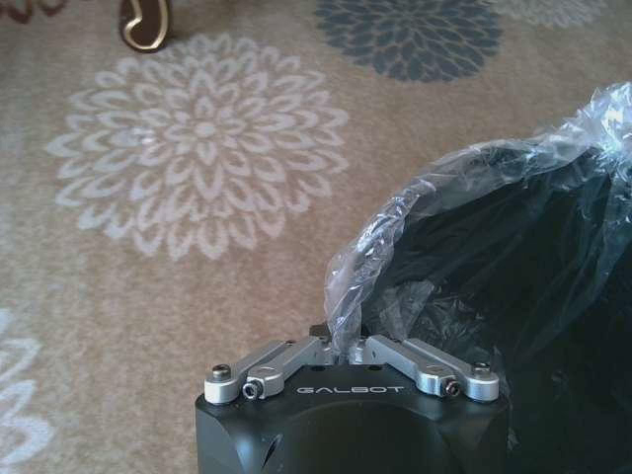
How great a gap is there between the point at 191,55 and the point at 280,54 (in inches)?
6.23

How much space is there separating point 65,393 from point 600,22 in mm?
1145

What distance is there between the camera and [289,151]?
0.60m

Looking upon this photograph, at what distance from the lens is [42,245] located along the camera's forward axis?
50.7cm

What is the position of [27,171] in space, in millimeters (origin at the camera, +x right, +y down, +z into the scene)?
(-417, -102, 554)

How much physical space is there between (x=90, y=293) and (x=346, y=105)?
1.567ft

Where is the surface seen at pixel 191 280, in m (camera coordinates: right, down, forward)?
(-0.163, 0.050, 0.500)

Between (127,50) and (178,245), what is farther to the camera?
(127,50)

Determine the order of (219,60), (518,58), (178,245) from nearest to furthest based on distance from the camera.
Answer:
1. (178,245)
2. (219,60)
3. (518,58)

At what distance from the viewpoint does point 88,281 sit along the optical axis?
49.0 centimetres

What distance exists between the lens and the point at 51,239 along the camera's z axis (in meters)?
0.51

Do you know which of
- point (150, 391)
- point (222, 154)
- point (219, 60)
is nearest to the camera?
point (150, 391)

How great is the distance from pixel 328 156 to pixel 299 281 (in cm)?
21.2

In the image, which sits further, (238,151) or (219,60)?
(219,60)

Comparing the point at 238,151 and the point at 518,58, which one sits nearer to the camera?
the point at 238,151

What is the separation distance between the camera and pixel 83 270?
1.626ft

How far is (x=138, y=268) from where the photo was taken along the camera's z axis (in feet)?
1.65

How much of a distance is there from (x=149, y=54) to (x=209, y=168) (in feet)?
0.90

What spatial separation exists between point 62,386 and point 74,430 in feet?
0.17

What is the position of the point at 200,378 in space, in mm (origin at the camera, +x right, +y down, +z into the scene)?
(-135, 158, 449)

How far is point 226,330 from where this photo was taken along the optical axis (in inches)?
18.74

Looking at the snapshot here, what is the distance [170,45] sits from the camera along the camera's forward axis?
0.69 meters

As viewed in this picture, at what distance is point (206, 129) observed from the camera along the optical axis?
2.004 feet
